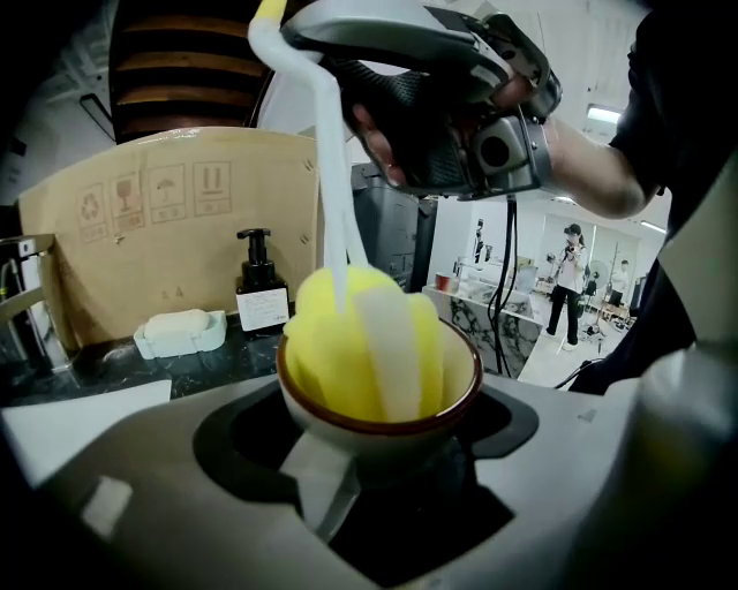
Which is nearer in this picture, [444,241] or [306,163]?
[306,163]

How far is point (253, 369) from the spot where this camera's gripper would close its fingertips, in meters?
0.139

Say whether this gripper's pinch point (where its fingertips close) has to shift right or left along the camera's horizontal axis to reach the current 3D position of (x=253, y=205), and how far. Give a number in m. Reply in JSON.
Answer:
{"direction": "left", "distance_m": 0.173}

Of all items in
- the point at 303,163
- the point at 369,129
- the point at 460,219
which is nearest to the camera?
the point at 369,129

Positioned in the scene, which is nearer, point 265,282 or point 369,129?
point 369,129

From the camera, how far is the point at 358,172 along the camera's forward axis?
2.307ft

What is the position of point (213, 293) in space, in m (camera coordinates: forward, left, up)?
(0.210, 0.236, -0.003)

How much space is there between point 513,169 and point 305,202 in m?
0.273

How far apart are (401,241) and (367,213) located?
0.856ft

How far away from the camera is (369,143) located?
81 millimetres

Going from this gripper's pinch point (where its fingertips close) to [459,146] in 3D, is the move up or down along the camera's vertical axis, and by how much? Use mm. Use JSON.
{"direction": "up", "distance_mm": 140}

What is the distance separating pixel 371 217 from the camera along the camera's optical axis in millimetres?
768

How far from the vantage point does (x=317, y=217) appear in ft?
0.966

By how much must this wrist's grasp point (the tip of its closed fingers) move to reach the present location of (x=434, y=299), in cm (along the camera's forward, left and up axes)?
(54.9, -24.1, 2.4)

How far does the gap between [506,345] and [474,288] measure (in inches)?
18.85

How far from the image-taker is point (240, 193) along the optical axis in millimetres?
183

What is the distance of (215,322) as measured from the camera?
196 millimetres

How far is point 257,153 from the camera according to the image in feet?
0.566

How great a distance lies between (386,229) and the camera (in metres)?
0.808

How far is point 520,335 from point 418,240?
973 mm

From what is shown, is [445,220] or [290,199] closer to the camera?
[290,199]

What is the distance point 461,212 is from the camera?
980 millimetres

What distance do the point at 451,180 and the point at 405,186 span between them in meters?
0.031

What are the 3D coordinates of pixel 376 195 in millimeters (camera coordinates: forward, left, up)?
(734, -27, 440)

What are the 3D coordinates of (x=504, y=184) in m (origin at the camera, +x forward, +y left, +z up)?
(0.081, -0.081, 0.065)

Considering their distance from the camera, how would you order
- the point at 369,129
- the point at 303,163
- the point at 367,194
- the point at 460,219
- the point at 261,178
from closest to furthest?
the point at 369,129 → the point at 261,178 → the point at 303,163 → the point at 367,194 → the point at 460,219

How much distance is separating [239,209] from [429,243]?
1.264 meters
